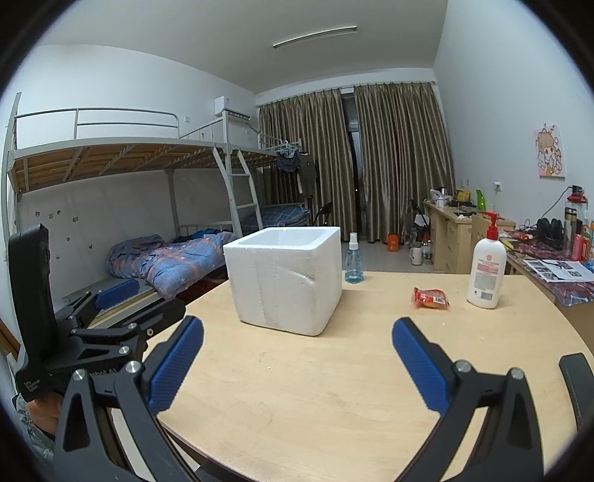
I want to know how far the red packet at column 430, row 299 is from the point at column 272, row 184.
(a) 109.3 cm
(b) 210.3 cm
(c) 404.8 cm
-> c
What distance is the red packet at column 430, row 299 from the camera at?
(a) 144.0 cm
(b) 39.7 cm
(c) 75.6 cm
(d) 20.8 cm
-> b
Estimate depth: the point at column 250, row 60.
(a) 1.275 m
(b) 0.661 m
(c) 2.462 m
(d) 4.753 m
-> c
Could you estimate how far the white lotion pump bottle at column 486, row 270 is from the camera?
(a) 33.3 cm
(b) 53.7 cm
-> a
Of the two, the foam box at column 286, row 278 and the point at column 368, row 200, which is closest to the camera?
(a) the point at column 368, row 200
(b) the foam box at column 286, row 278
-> b
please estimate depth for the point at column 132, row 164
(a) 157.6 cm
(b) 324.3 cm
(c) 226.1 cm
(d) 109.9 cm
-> a
